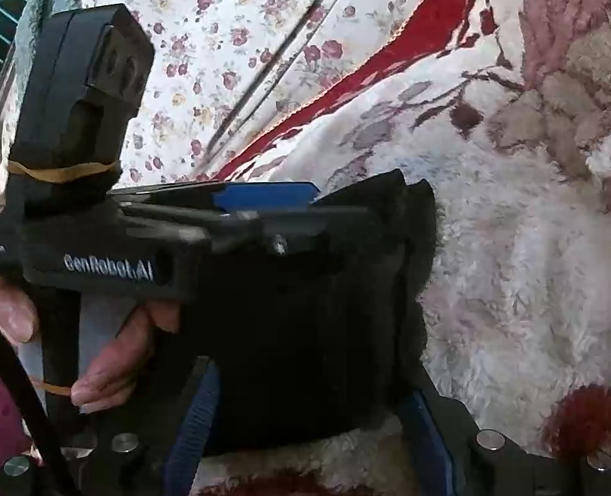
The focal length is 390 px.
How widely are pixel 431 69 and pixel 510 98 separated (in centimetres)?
11.2

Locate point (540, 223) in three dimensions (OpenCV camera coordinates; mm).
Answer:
(80, -9, 115)

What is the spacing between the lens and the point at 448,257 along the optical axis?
5.31 inches

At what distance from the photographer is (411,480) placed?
9.2 centimetres

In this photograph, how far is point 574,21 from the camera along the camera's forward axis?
0.117m

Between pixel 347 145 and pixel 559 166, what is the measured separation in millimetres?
145

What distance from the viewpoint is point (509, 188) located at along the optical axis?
136 mm

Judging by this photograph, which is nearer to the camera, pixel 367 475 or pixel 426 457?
pixel 426 457

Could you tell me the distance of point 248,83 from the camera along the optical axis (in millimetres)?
477

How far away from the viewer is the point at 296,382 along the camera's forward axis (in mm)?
123

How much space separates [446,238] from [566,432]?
86mm

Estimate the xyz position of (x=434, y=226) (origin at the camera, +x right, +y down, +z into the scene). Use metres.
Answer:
(0.050, -0.009, 0.146)

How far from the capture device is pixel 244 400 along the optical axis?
0.131 meters

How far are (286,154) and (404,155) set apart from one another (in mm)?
161

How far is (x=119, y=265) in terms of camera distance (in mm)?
104

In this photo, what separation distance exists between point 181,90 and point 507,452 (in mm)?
591

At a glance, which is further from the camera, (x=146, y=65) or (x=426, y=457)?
(x=146, y=65)

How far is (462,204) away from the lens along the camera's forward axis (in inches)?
5.78

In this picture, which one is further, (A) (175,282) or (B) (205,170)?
(B) (205,170)

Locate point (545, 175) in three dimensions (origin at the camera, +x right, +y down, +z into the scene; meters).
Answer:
(0.091, -0.029, 0.126)

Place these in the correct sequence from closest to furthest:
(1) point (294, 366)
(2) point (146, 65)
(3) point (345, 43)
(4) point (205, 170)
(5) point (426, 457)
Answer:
(5) point (426, 457)
(1) point (294, 366)
(2) point (146, 65)
(3) point (345, 43)
(4) point (205, 170)

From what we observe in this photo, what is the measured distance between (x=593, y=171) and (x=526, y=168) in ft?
0.106

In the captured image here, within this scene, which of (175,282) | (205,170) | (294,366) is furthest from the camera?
(205,170)
